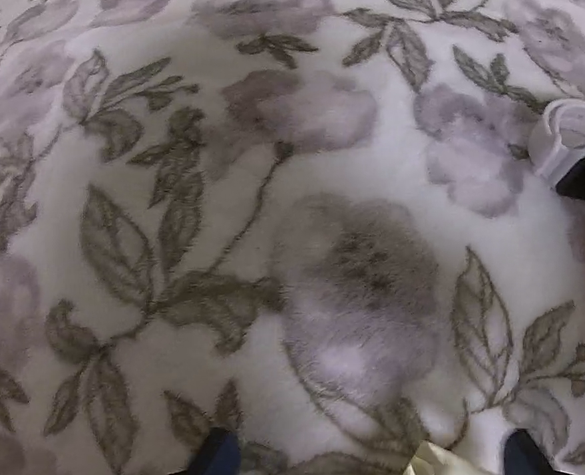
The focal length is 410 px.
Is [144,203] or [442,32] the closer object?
[144,203]

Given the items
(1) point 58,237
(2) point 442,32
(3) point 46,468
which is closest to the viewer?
(3) point 46,468

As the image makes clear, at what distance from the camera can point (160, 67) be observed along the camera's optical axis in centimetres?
17.8

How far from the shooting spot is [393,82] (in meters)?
0.169

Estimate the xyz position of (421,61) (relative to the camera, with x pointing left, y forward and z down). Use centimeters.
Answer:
(-5.5, 17.4, -8.5)

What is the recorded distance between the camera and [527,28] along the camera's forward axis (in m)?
0.186

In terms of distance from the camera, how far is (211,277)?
142 mm

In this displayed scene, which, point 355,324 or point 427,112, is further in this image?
point 427,112

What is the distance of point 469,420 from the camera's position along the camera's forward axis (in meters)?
0.121

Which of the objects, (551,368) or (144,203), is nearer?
(551,368)

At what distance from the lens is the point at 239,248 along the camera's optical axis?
0.145 metres

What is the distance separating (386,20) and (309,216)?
0.115 metres

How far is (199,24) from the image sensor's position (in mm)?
187

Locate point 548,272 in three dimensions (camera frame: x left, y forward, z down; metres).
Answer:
(-0.099, 0.138, 0.010)

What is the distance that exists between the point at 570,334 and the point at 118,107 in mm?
215

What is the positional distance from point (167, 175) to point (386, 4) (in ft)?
0.458

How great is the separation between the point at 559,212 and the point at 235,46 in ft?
0.535

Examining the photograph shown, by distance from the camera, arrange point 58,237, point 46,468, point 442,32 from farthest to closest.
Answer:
1. point 442,32
2. point 58,237
3. point 46,468

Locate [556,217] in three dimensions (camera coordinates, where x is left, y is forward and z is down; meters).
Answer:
(-0.108, 0.146, -0.013)

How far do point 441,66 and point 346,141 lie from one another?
65 millimetres

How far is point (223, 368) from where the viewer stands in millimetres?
132

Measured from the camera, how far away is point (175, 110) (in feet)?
0.551

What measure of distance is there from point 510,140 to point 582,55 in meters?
0.101
